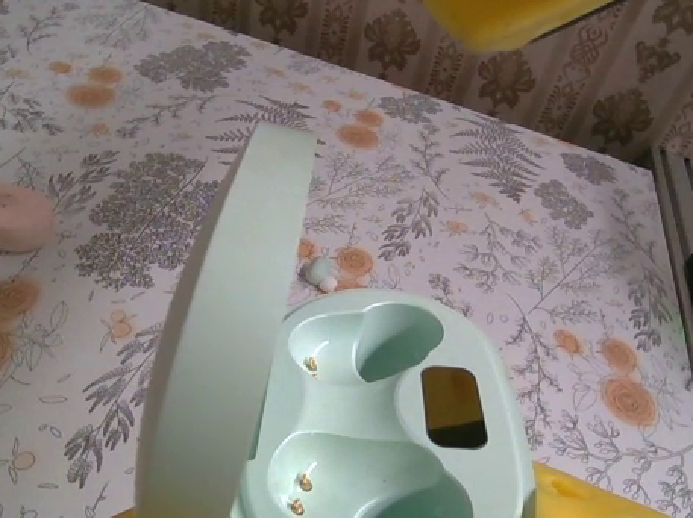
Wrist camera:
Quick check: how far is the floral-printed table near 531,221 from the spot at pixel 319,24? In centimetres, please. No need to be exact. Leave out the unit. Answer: 37
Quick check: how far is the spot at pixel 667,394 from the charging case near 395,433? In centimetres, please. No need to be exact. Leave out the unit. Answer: 39
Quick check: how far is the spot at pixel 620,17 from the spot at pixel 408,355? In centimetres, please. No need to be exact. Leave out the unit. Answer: 64
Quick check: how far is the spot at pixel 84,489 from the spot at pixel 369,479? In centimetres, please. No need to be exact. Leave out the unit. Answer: 25
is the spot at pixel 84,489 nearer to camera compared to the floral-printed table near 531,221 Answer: yep
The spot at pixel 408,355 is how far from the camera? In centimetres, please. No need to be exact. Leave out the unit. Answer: 10
